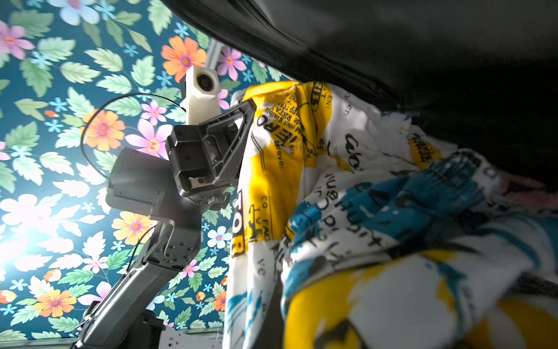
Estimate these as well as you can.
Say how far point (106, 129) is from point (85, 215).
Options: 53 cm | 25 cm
25 cm
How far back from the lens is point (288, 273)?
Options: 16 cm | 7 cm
7 cm
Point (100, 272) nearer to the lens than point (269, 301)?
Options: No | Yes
No
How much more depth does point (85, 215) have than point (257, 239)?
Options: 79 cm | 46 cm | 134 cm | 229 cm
46 cm
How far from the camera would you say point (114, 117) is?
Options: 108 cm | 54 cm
54 cm
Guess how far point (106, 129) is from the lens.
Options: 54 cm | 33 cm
54 cm
